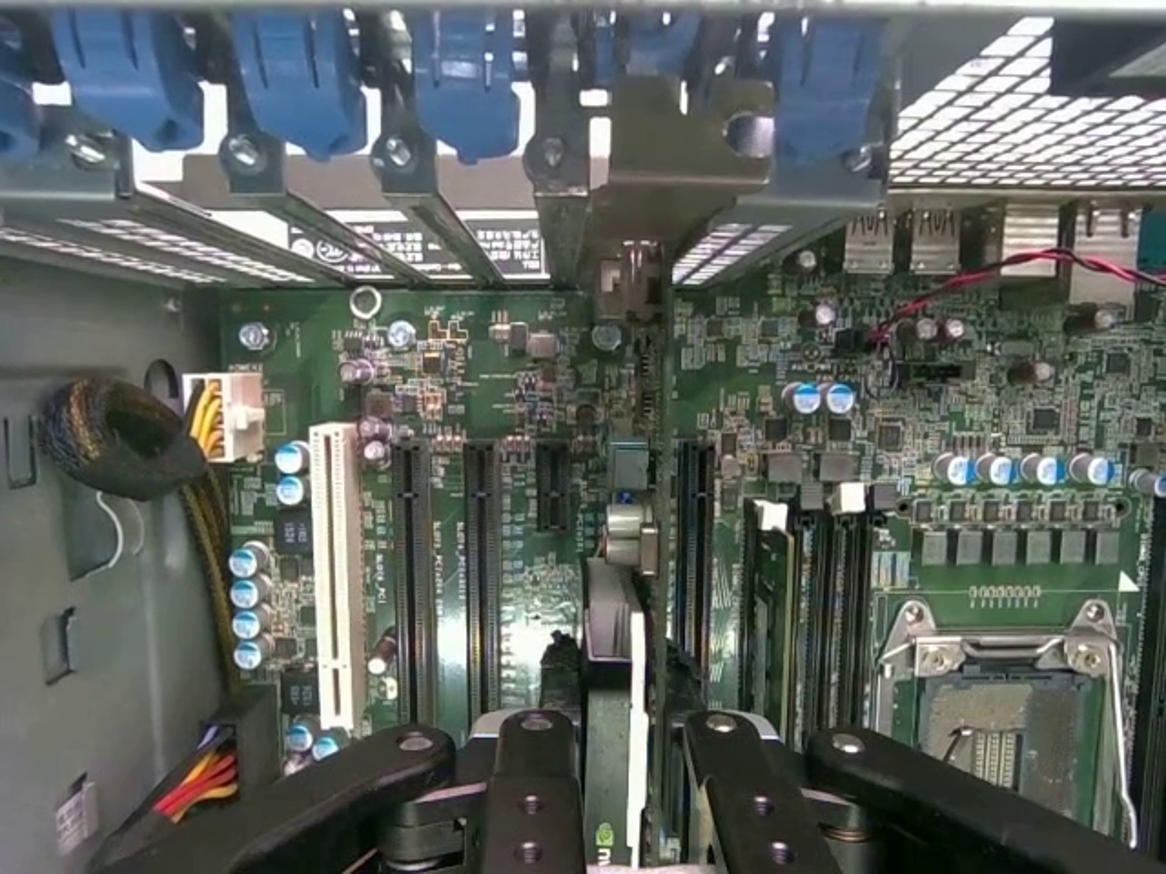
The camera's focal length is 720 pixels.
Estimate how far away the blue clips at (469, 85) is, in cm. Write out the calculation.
True size: about 1.1 cm
Opposite edges: (416, 89), (512, 83)
Size in pixels = sqrt((512 - 416)^2 + (89 - 83)^2) = 96 px
Distance from the camera = focal length * true size / size in pixels = 720 * 1.1 / 96 = 8.3 cm
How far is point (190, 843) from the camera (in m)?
0.078
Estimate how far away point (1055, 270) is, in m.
0.180
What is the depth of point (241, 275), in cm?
17.7
